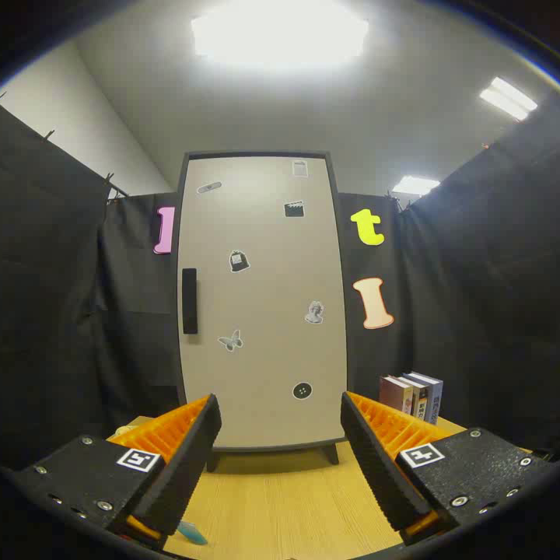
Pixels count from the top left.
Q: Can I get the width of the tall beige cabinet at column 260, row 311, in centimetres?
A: 32.8 cm.
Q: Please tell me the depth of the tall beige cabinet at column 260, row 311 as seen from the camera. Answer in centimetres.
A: 49.5 cm.
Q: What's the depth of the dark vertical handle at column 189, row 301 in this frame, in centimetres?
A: 46.8 cm.
